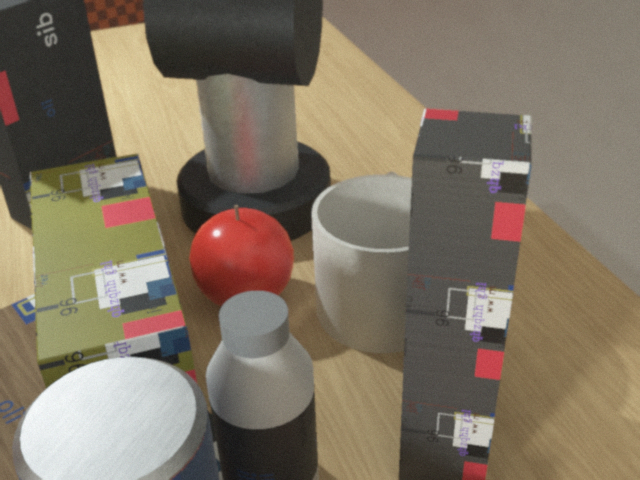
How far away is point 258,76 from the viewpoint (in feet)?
1.679

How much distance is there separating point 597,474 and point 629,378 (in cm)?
7.8

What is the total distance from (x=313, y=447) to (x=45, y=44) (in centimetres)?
35.1

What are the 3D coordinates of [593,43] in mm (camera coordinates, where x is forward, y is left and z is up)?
(2704, -963, 692)

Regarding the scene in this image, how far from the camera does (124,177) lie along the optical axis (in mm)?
529

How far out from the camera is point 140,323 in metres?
0.405

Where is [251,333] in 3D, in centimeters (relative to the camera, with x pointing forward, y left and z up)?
(32.4, 2.9, -3.9)

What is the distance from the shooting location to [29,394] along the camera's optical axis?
457mm

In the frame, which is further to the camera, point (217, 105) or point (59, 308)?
point (217, 105)

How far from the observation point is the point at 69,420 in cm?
29.5

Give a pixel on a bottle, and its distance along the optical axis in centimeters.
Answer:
(262, 393), 33.4 centimeters

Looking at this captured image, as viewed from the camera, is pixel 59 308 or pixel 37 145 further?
pixel 37 145

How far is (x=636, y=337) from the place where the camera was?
0.481 metres

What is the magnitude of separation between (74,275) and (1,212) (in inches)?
8.73

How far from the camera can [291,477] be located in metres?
0.367

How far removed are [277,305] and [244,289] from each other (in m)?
0.145

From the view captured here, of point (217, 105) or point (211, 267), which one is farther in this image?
point (217, 105)

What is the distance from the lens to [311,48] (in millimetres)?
533
